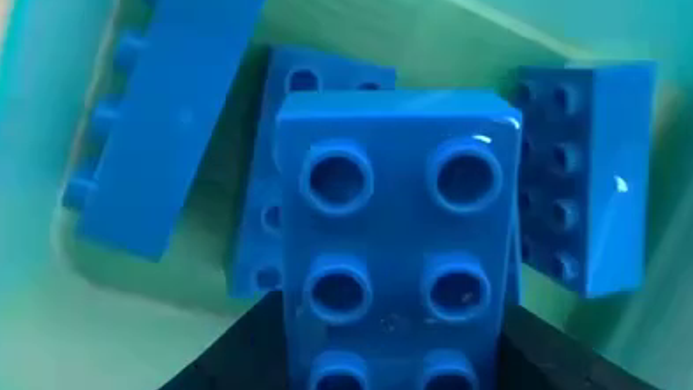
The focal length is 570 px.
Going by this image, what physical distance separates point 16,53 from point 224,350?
3.94 inches

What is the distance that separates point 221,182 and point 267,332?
0.08m

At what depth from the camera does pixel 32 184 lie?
0.14 meters

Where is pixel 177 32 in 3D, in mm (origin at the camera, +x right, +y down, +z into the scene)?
(-35, -34, 118)

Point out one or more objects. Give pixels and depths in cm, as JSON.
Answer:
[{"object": "blue block", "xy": [397, 293], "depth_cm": 8.3}]

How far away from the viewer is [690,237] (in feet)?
0.60

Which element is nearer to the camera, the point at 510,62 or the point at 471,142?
the point at 471,142

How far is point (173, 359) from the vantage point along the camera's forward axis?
0.17 meters

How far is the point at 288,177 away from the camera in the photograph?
0.258 ft

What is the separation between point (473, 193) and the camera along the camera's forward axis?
79 mm

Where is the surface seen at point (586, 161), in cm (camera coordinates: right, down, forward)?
(6.6, -0.9, 16.0)

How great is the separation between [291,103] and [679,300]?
0.16 metres

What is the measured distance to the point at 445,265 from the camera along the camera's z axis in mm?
80

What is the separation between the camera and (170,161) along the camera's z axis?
0.404 feet

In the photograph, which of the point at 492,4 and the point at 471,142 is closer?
the point at 471,142

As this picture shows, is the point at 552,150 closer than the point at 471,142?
No

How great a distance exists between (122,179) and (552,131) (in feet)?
0.39

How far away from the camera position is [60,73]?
141 mm
